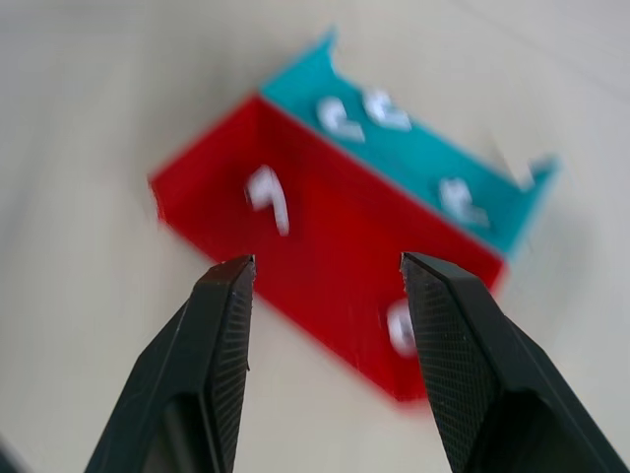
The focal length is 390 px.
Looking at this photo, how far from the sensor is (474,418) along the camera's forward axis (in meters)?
0.063

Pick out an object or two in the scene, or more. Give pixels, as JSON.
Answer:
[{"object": "red tray", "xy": [336, 236]}]

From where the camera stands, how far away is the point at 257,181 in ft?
0.652

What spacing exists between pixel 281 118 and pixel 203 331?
0.152 meters

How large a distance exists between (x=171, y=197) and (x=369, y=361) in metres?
0.122

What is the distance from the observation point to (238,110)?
7.94 inches

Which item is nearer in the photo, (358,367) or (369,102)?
(358,367)

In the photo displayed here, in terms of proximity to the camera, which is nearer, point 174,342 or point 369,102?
point 174,342

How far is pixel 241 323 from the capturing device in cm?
7.8

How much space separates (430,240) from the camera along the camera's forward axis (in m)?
0.194

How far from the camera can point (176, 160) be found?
0.610 feet

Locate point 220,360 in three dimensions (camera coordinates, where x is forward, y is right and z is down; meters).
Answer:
(0.064, -0.014, 0.020)

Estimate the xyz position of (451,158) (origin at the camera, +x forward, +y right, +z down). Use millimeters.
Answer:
(237, 87, -47)

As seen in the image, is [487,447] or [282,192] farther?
[282,192]

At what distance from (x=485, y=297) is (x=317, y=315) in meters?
0.116

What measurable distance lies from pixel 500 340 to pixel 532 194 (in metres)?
0.192

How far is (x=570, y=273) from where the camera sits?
0.708ft

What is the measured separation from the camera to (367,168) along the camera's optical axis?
0.621 ft
